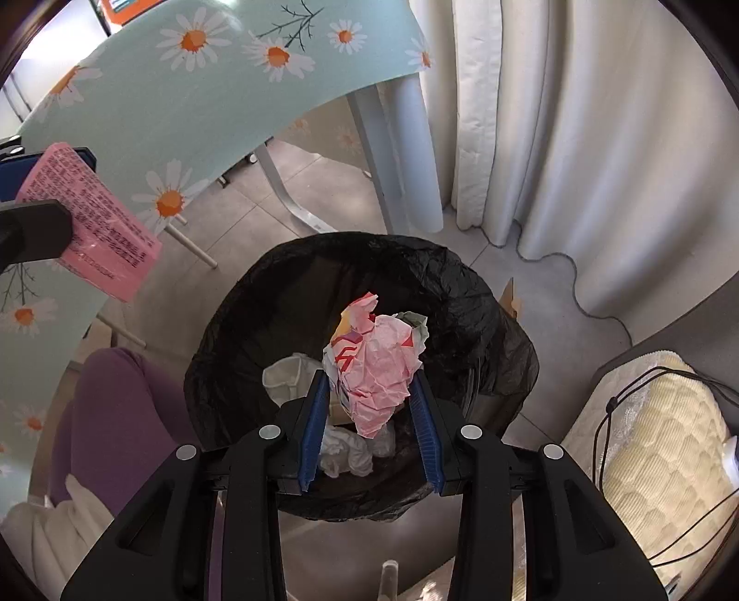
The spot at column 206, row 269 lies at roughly 97 cm from the camera.
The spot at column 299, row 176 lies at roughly 108 cm from the camera.
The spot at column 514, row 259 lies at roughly 73 cm from the camera.
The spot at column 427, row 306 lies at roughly 22 cm from the camera.
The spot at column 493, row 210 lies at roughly 67 cm from the camera.
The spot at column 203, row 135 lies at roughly 16 cm from the camera.
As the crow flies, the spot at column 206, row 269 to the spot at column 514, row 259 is 107 cm.
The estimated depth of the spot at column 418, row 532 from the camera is 48 cm.
